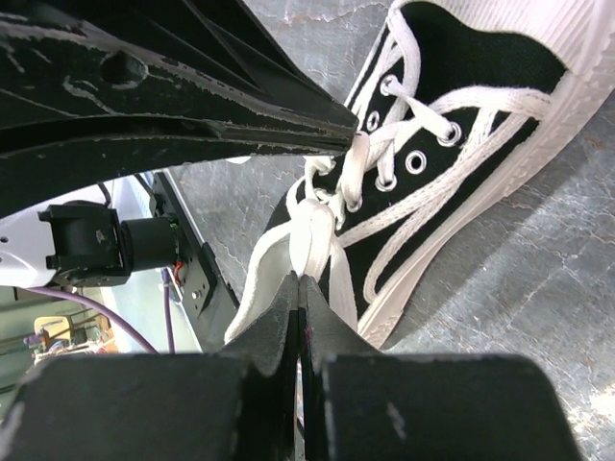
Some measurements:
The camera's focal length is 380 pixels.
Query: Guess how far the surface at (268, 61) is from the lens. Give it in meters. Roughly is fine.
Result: 0.12 m.
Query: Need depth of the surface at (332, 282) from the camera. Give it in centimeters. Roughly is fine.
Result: 15 cm.
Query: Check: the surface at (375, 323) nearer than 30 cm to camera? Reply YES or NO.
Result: YES.
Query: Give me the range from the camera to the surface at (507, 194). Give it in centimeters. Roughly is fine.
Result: 16 cm.
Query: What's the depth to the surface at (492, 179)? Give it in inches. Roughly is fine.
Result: 5 in.
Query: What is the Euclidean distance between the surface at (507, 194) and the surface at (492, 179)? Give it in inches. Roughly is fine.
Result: 1 in.
